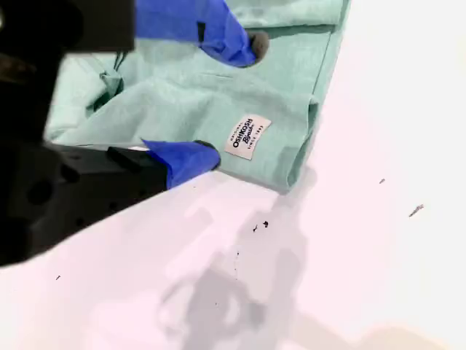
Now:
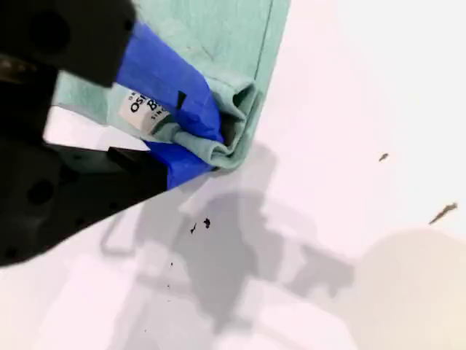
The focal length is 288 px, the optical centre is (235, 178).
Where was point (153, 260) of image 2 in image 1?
[219, 254]
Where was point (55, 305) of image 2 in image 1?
[119, 300]
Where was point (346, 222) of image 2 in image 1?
[361, 218]
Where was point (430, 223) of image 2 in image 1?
[409, 216]
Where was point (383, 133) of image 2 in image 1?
[381, 166]
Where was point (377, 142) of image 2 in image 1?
[378, 171]
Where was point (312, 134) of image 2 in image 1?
[338, 166]
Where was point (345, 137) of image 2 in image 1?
[359, 168]
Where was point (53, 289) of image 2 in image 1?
[117, 287]
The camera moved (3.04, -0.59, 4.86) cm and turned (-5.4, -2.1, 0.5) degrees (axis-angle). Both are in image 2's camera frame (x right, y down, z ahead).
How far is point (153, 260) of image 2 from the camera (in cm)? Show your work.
Match in image 1: (219, 254)
Lens distortion: small
Corrected for the turn = (219, 254) rotated by (5.4, 2.1, -0.5) degrees = (230, 226)
Disparity in x = 230 - 153 = 77 px
Pixels from centre = 230 - 235 = -5 px
Depth = (focal length * move right - pixels from centre * move ahead) / disparity = (288 * 3.04 - (-5) * 4.86) / 77 = (875.52 - (-24.3)) / 77 = 899.82 / 77 = 11.7 cm
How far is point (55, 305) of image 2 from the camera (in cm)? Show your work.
Match in image 1: (119, 300)
Lens distortion: small
Corrected for the turn = (119, 300) rotated by (5.4, 2.1, -0.5) degrees = (136, 269)
Disparity in x = 136 - 55 = 81 px
Pixels from centre = 136 - 235 = -99 px
Depth = (focal length * move right - pixels from centre * move ahead) / disparity = (288 * 3.04 - (-99) * 4.86) / 81 = (875.52 - (-481.14)) / 81 = 1356.66 / 81 = 16.7 cm
